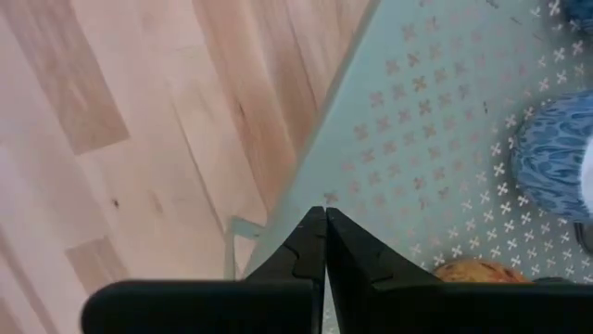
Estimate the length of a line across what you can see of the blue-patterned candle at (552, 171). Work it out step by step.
Real size ≈ 5.1 cm
Opposite edges: (552, 103), (552, 212)
Apparent size = 212 - 103 = 109 px
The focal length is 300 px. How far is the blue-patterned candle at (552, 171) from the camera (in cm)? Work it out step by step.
Distance from the camera = focal length * real size / apparent size = 300 * 5.1 / 109 = 14.0 cm
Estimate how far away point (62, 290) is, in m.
0.27
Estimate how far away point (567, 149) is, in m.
0.12
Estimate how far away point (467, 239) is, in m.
0.15
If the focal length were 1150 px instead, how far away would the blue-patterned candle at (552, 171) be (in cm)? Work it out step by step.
Distance from the camera = focal length * real size / apparent size = 1150 * 5.1 / 109 = 53.8 cm
